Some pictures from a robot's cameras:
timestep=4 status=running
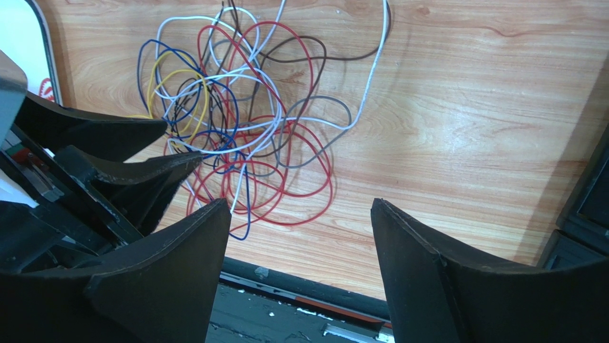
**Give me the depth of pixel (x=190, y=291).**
Approx. 9.8 centimetres

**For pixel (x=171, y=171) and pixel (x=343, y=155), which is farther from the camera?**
Pixel (x=343, y=155)

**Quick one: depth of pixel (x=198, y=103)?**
Approx. 30.3 centimetres

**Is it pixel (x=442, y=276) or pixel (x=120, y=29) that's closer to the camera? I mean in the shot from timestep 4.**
Pixel (x=442, y=276)

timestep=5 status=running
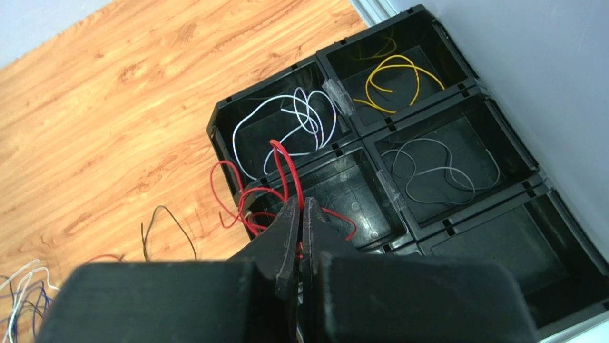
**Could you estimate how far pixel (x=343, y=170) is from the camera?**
Approx. 41.1 centimetres

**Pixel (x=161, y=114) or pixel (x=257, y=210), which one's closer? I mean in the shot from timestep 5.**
Pixel (x=257, y=210)

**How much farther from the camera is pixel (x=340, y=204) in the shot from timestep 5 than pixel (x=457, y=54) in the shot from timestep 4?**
17.9 centimetres

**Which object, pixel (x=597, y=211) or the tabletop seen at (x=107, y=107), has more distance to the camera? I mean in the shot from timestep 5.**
The tabletop seen at (x=107, y=107)

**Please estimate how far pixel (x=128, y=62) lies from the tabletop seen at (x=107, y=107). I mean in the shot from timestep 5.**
Approx. 8.3 centimetres

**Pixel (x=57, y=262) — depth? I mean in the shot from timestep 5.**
Approx. 45.5 centimetres

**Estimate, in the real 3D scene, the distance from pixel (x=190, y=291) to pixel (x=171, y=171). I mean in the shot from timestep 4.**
Approx. 14.4 centimetres

